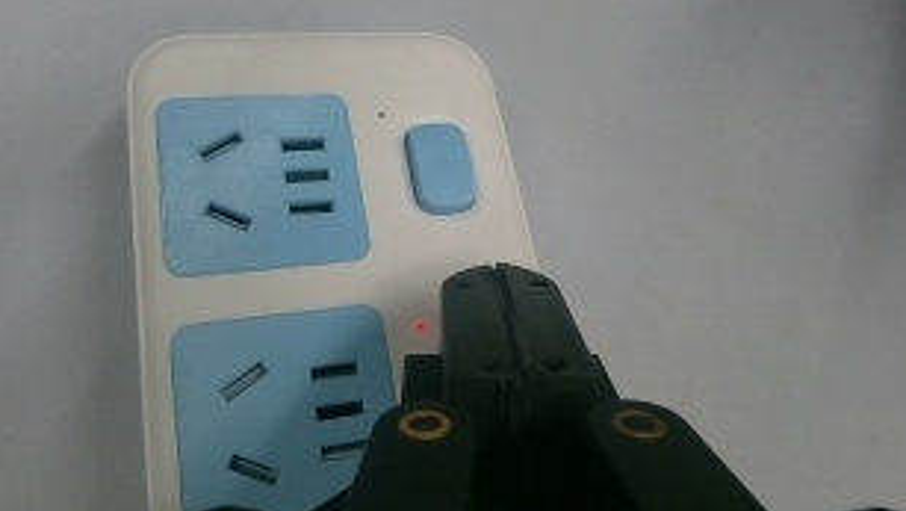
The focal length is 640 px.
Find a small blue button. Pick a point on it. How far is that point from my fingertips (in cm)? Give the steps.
Where the fingertips would meet: at (488, 323), depth: about 11.4 cm
Small blue button: at (441, 160), depth: about 12.2 cm
Ahead = object depth - fingertip depth = 12.2 - 11.4 = 0.8 cm
Right of the fingertips: about -0.8 cm
Down from the fingertips: about -3.0 cm
Distance = sqrt(ahead^2 + right^2 + down^2) = sqrt(0.8^2 + (-0.8)^2 + (-3.0)^2) = 3.2 cm
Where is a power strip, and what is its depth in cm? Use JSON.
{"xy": [326, 193], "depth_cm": 11.6}
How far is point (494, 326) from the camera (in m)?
0.085
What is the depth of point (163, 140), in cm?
11.3
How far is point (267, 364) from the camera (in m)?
0.105
